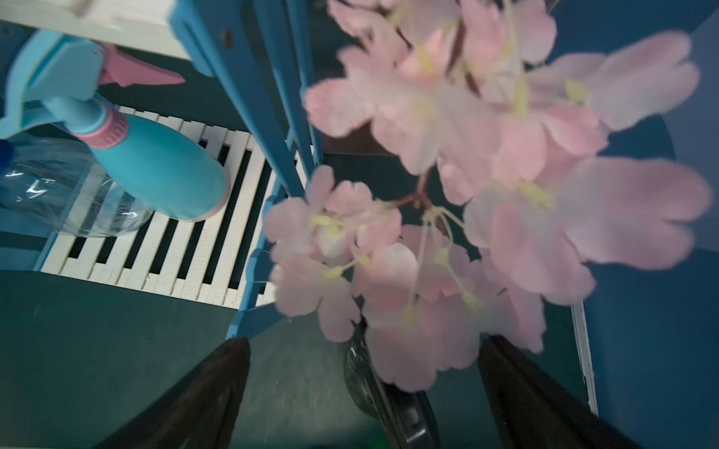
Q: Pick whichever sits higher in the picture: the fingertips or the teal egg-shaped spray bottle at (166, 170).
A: The teal egg-shaped spray bottle at (166, 170) is higher in the picture.
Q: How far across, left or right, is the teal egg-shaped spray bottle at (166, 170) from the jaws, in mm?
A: 188 millimetres left, approximately.
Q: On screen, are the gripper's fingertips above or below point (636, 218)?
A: In the image, the gripper's fingertips are below point (636, 218).
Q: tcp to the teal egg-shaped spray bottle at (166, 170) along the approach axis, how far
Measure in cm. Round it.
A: The teal egg-shaped spray bottle at (166, 170): 17 centimetres.
